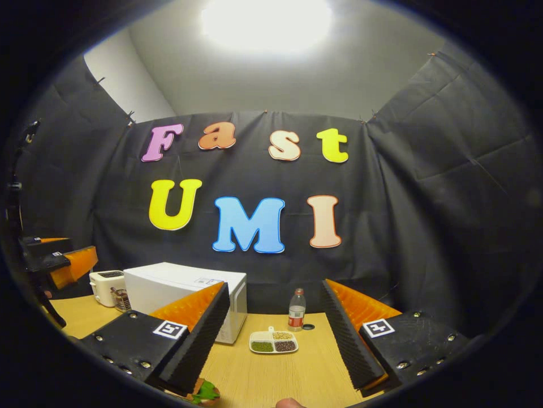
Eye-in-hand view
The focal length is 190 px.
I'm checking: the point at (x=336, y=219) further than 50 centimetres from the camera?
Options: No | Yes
Yes

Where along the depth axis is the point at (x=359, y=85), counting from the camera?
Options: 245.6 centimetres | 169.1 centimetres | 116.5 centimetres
169.1 centimetres

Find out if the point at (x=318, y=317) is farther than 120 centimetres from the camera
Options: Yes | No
No

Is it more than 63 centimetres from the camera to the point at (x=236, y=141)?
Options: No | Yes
Yes

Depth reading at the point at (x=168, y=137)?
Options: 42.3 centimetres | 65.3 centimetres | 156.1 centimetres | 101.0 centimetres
101.0 centimetres

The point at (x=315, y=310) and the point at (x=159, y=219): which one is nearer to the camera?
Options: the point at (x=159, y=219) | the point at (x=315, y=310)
the point at (x=315, y=310)

